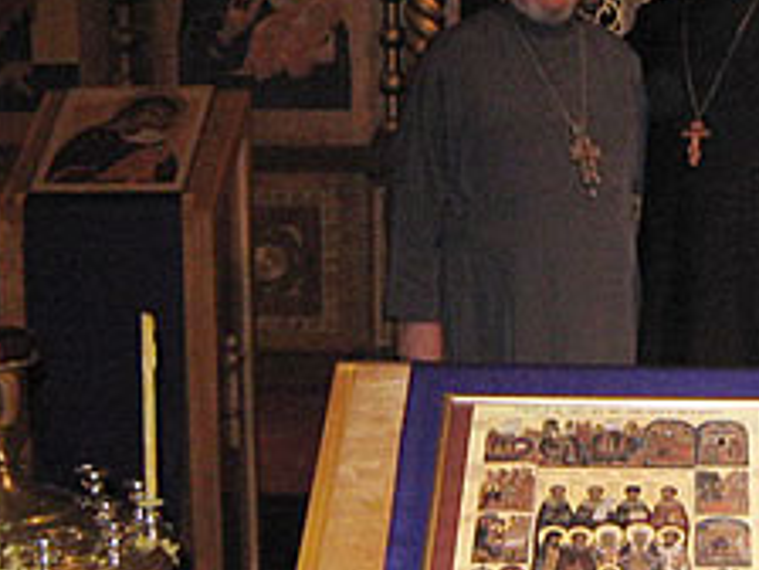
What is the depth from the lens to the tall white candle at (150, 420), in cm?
210.7
